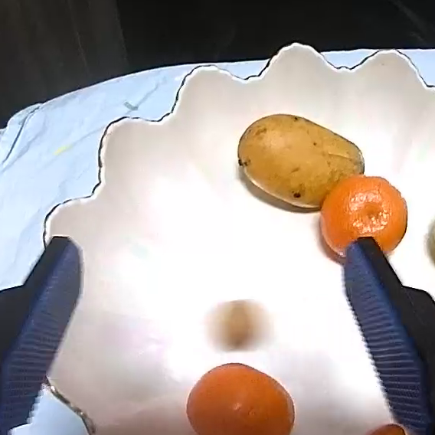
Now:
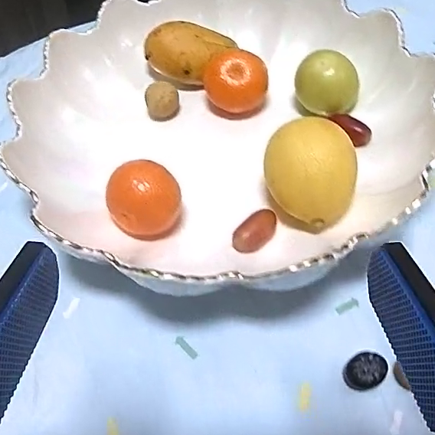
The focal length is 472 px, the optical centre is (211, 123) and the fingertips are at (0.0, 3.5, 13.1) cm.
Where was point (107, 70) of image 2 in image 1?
[185, 173]
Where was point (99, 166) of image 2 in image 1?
[168, 335]
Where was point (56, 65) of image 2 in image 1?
[115, 173]
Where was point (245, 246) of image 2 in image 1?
out of view
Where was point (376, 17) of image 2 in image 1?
out of view
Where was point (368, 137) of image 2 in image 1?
out of view
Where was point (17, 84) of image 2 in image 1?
[63, 208]
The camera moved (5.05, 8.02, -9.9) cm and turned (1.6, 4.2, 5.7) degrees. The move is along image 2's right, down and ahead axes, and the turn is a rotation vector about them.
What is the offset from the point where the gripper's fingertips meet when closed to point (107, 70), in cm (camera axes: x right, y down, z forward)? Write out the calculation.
Same point in image 1: (185, 173)
Lens distortion: small
With the camera's turn undone = (185, 173) rotated by (-1.6, -4.2, -5.7) degrees = (156, 191)
Disparity in y = 191 − 70 = 121 px
Pixels from centre = 191 − 123 = 68 px
Depth = (focal length × move down − pixels from centre × move ahead) ÷ disparity = (472 × 8.02 − 68 × (-9.9)) ÷ 121 = (3785.44 − (-673.2)) ÷ 121 = 4458.64 ÷ 121 = 36.8 cm
Right of the camera ≈ -8.3 cm
Down from the camera ≈ -4.2 cm
Offset = (right, down, depth) − fingertips = (-8.3, -4.2, 36.8) − (0.0, 3.5, 13.1) = (-8.3, -7.7, 23.7) cm
Between the fingers? no
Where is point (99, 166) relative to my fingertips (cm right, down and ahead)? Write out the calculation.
Same point in image 1: (168, 335)
Lens distortion: large, but it has little effect on this depth
With the camera's turn undone = (168, 335) rotated by (-1.6, -4.2, -5.7) degrees = (155, 358)
Disparity in y = 358 − 166 = 192 px
Pixels from centre = 358 − 123 = 235 px
Depth = (focal length × move down − pixels from centre × move ahead) ÷ disparity = (472 × 8.02 − 235 × (-9.9)) ÷ 192 = (3785.44 − (-2326.5)) ÷ 192 = 6111.94 ÷ 192 = 31.8 cm
Right of the camera ≈ -7.7 cm
Down from the camera ≈ 3.0 cm
Offset = (right, down, depth) − fingertips = (-7.7, 3.0, 31.8) − (0.0, 3.5, 13.1) = (-7.7, -0.5, 18.7) cm
Between the fingers? no
